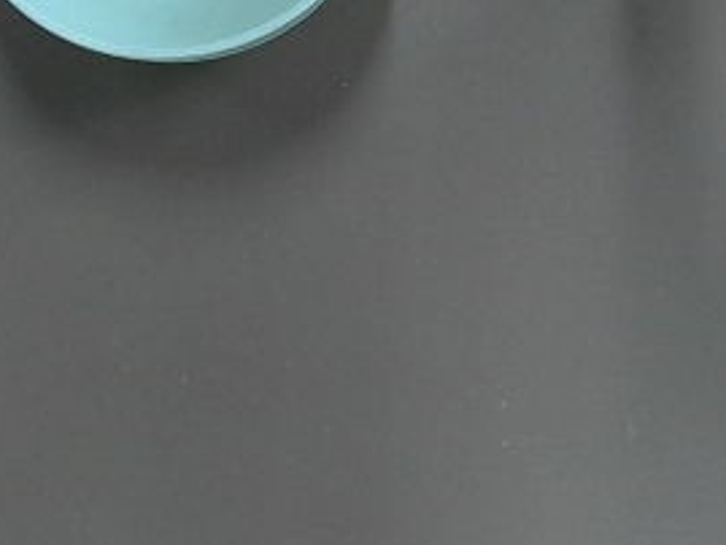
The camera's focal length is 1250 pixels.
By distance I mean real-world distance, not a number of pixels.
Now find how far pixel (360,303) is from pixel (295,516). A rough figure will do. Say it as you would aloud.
Seven centimetres.
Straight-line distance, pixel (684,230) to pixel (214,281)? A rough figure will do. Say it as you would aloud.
Fifteen centimetres.
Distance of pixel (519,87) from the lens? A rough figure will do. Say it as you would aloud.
Forty-one centimetres.
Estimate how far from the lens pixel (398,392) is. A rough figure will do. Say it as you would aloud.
Forty centimetres.
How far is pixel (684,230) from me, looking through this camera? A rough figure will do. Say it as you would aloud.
Forty centimetres.
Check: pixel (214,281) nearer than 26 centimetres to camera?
No.
